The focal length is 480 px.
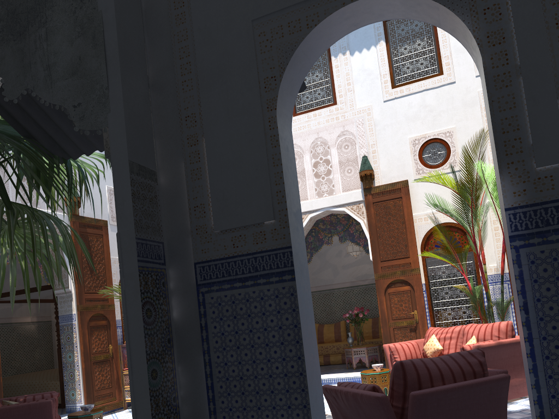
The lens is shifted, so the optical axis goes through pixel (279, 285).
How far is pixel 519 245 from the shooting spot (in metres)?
1.47

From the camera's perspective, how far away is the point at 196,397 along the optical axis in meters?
1.90

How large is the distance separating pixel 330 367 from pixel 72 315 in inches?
156

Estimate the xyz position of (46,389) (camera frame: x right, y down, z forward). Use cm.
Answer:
(-320, 143, 656)

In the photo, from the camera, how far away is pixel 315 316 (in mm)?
8956

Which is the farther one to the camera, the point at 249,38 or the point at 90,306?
the point at 90,306

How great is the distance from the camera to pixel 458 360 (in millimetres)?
2347

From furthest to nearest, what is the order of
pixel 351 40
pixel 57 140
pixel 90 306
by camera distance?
1. pixel 351 40
2. pixel 90 306
3. pixel 57 140

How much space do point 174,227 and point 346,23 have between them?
38.9 inches

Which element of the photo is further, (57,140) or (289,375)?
(57,140)

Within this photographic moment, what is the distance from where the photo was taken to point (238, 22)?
185 cm

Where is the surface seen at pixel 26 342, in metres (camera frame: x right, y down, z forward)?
(-4.42, 1.00, 8.35)

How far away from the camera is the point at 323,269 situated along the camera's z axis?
8.92 metres

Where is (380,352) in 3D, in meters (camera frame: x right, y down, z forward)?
(1.53, 1.02, 7.23)

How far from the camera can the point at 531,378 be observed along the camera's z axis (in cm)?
145

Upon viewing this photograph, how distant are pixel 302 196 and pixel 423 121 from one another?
72.2 inches

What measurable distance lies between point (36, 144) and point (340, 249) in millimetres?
6344

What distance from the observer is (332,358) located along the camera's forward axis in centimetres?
810

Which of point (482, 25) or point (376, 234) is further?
point (376, 234)

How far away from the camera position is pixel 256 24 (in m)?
1.83

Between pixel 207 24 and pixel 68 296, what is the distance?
476 centimetres

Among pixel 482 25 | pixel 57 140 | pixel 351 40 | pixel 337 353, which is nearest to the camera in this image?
pixel 482 25

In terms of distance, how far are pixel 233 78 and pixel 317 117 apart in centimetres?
504
